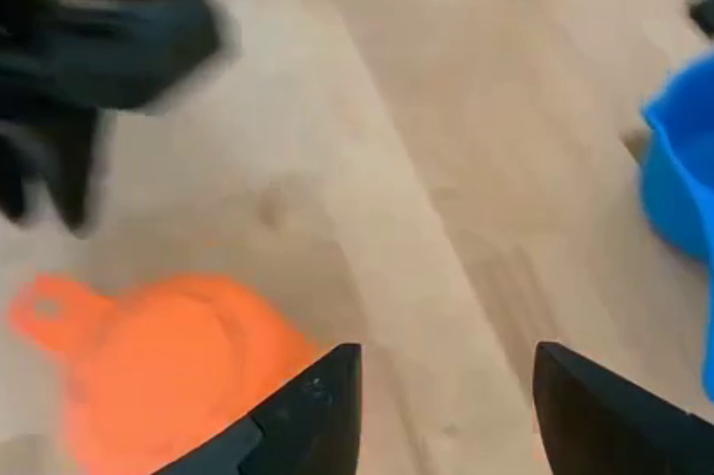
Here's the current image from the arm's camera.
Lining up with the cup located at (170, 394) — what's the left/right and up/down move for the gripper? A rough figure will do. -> Roughly 10 cm to the left and 6 cm down.
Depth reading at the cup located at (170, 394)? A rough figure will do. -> Estimated at 22 cm.
